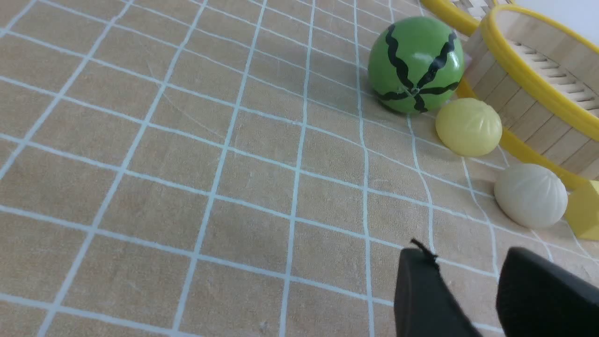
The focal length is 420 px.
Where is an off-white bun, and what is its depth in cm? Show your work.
Location: (530, 195)
Edges: (515, 222), (546, 168)
Size in the image = √((546 − 515)² + (222 − 168)²) = 62 px
Actual size ≈ 4.6 cm
Depth = focal length × actual size ÷ size in the image = 420 × 4.6 ÷ 62 = 31.2 cm
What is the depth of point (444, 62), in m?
0.32
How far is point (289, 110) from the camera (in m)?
0.31
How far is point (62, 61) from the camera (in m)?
0.26
